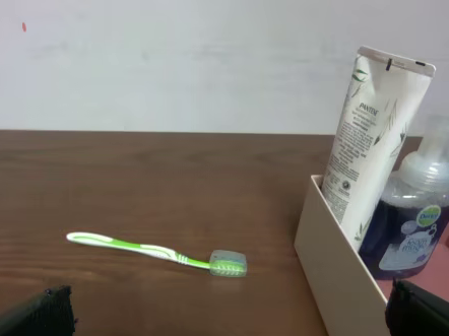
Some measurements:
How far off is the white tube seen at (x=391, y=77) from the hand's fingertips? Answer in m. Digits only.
0.216
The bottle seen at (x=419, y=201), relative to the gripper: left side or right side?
right
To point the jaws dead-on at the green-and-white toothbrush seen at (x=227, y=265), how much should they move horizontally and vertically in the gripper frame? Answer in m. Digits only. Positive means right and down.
0.004, 0.139
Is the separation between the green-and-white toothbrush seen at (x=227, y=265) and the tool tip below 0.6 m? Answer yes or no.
Yes.
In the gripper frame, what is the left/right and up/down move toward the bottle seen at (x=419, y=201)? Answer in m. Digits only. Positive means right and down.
0.169, 0.066
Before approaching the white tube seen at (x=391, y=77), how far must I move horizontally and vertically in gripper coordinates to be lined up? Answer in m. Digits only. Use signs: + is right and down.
0.121, -0.037
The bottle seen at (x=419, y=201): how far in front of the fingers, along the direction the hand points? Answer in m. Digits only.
0.177
